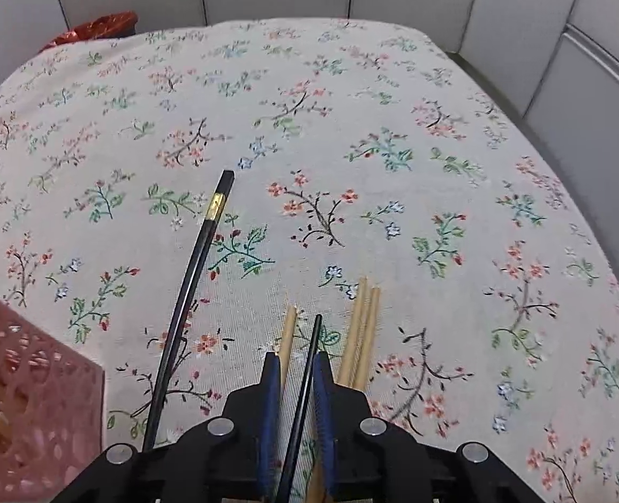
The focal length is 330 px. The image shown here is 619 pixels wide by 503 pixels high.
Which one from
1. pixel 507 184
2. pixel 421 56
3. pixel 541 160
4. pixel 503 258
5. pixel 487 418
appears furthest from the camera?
pixel 421 56

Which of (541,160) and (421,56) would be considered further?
(421,56)

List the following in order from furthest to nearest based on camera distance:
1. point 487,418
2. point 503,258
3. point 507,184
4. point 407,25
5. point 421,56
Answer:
point 407,25
point 421,56
point 507,184
point 503,258
point 487,418

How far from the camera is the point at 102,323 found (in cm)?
15.0

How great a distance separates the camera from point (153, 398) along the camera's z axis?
13.1 centimetres

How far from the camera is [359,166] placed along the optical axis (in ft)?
0.70

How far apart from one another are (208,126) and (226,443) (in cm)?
22.5

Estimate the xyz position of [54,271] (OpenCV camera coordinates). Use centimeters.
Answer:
(-16.1, 0.8, 16.3)

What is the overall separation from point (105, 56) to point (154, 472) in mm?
455

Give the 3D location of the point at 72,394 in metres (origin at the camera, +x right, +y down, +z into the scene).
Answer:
(-0.102, 0.059, 0.104)

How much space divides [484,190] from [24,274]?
0.33m

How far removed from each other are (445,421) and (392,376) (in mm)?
35

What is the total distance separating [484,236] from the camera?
19.1 cm

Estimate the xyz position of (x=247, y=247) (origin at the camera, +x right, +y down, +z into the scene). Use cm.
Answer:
(-3.4, -0.3, 17.8)

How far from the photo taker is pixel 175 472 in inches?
2.16

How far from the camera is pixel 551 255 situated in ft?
0.61

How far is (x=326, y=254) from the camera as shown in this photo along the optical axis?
178 millimetres

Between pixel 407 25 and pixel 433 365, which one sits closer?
pixel 433 365

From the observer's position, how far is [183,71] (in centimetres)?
28.1

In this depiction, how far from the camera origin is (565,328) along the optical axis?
0.16 m

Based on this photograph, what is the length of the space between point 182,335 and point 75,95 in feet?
1.05

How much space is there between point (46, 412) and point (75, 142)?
23.8cm

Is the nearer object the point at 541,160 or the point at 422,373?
the point at 422,373
